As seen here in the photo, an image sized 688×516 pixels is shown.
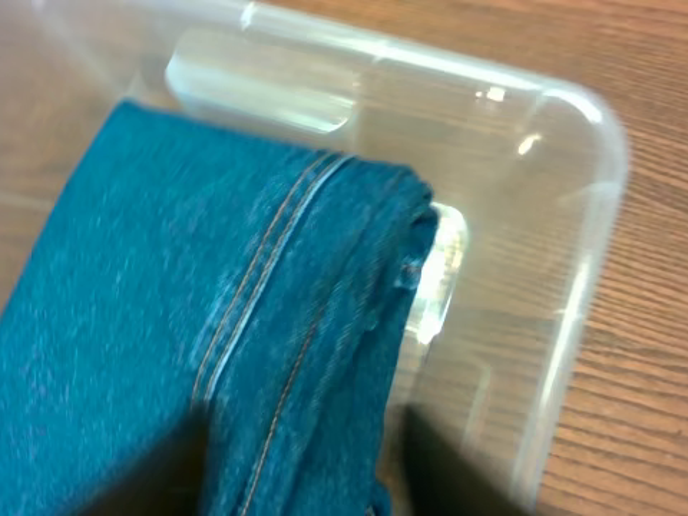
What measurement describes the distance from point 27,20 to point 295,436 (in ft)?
1.148

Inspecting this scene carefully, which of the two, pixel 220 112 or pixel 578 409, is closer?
pixel 220 112

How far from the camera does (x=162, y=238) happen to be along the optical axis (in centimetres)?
20.8

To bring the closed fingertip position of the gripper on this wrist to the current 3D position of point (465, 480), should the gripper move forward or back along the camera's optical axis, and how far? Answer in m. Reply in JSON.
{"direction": "back", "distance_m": 0.029}

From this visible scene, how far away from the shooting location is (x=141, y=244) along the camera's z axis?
0.210 metres

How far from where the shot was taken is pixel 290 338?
0.180 m

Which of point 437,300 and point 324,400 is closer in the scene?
point 324,400

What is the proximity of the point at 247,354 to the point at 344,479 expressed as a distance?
65mm

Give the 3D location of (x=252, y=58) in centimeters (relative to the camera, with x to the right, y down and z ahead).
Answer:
(-3.7, -8.1, 18.6)

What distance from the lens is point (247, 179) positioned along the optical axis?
0.205 meters

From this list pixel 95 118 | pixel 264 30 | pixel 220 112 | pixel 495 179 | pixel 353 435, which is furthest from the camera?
pixel 95 118

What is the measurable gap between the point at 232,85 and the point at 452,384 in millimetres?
204

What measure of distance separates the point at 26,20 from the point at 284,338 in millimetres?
322

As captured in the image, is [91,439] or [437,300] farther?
[437,300]

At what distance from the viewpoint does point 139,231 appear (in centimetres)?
21.2

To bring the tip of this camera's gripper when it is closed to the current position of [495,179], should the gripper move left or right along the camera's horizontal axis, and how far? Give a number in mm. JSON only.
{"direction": "right", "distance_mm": 93}

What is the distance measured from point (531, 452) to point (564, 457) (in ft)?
0.064

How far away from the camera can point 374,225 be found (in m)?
0.188

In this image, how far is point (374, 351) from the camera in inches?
7.92

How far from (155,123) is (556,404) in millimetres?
271

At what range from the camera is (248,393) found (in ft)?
0.588

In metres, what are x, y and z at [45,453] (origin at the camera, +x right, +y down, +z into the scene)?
(-0.137, 0.090, 0.201)

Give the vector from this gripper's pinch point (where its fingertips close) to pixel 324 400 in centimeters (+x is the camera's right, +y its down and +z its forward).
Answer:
(0.1, 2.2, 9.0)

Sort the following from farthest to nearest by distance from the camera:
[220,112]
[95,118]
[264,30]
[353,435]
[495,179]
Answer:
[95,118] > [495,179] > [220,112] > [353,435] > [264,30]

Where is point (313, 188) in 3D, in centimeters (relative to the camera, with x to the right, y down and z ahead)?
(-1.3, -2.9, 19.5)

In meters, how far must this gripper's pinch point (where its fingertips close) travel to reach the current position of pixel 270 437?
0.092

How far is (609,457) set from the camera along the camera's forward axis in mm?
275
